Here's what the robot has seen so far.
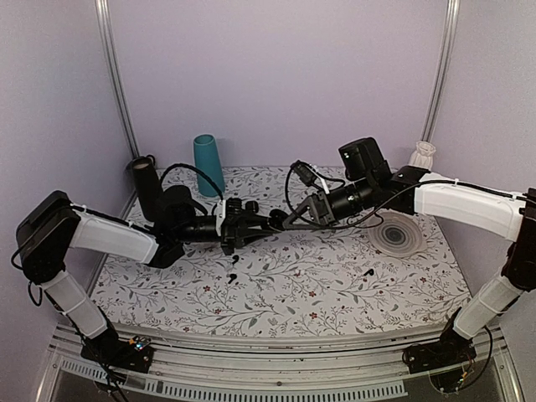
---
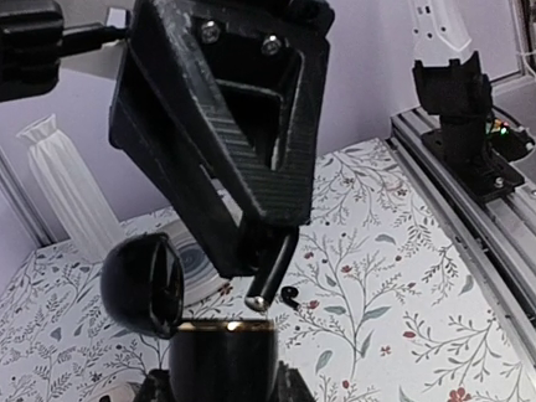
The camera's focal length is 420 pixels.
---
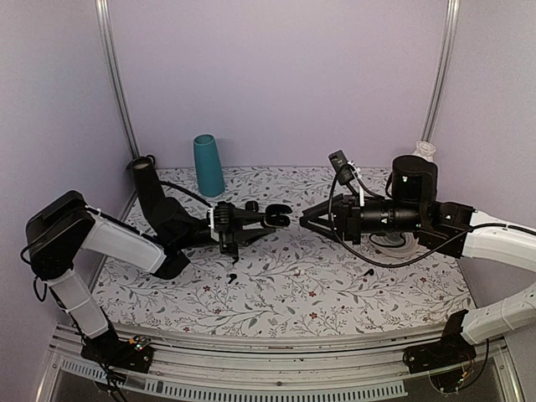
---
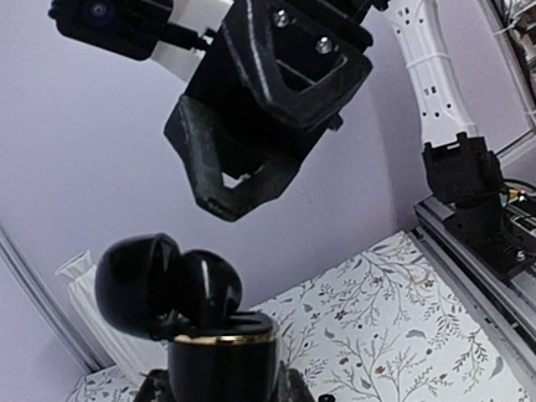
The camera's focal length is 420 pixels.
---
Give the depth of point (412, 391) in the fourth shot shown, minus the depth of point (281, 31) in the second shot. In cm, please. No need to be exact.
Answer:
25 cm
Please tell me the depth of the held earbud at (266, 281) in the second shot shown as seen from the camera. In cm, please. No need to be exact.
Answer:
10 cm
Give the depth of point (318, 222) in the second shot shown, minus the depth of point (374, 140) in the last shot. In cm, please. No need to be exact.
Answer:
-17 cm
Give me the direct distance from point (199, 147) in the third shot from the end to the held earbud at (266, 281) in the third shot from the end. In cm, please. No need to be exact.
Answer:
4 cm
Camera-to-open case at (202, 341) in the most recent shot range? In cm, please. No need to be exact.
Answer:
7 cm
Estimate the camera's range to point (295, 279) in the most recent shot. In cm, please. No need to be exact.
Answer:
78 cm
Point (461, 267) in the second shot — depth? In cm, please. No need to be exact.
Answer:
39 cm
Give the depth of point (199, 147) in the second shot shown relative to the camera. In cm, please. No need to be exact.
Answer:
11 cm
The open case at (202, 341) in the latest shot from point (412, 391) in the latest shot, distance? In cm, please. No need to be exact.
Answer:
38 cm
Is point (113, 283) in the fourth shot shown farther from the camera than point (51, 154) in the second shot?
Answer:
no
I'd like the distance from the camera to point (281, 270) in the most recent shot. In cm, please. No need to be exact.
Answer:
77 cm
